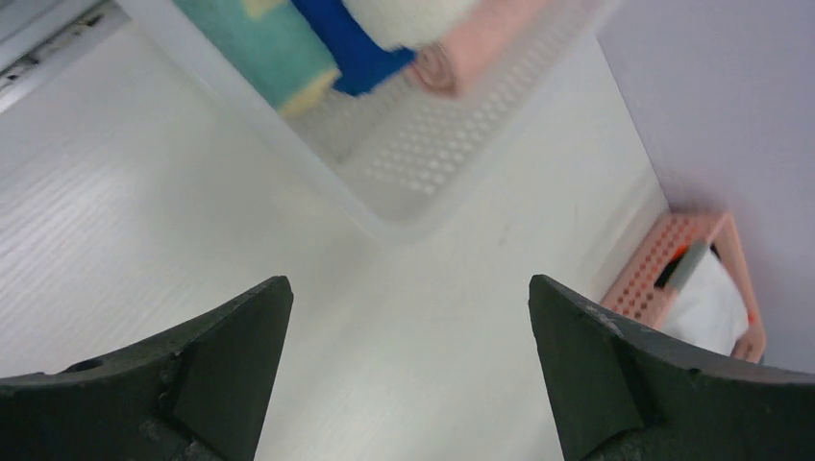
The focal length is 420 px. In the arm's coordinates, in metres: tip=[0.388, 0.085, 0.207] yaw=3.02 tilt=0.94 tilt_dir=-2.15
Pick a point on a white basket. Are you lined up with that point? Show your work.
White basket: at (391, 149)
Going straight down, the gripper lands at: (279, 241)
Offset right in the image ~ 0.082 m
Offset up in the image ~ 0.069 m
Image right, in the arm's axes = (cos(yaw), sin(yaw)) = (cos(3.02), sin(3.02)) = (-0.993, 0.121)
Image up, in the arm's axes = (-sin(yaw), cos(yaw)) = (-0.121, -0.993)
Move = offset right * image right + offset up * image up = 0.082 * (-0.993, 0.121) + 0.069 * (-0.121, -0.993) = (-0.090, -0.059) m
Target = tip + move = (0.388, 0.085) + (-0.090, -0.059) = (0.298, 0.026) m
Distance to move = sqrt((-0.090)**2 + (-0.059)**2) = 0.108 m
Lined up (within 0.02 m)? 0.108 >= 0.02, so no
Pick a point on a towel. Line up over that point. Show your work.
Towel: at (259, 31)
Going straight down, the gripper lands at: (279, 241)
Offset right in the image ~ -0.027 m
Offset up in the image ~ 0.121 m
Image right, in the arm's axes = (cos(yaw), sin(yaw)) = (cos(3.02), sin(3.02)) = (-0.993, 0.121)
Image up, in the arm's axes = (-sin(yaw), cos(yaw)) = (-0.121, -0.993)
Move = offset right * image right + offset up * image up = -0.027 * (-0.993, 0.121) + 0.121 * (-0.121, -0.993) = (0.012, -0.123) m
Target = tip + move = (0.388, 0.085) + (0.012, -0.123) = (0.400, -0.038) m
Distance to move = sqrt(0.012**2 + (-0.123)**2) = 0.124 m
Lined up before the move (within 0.02 m)? 0.124 >= 0.02, so no
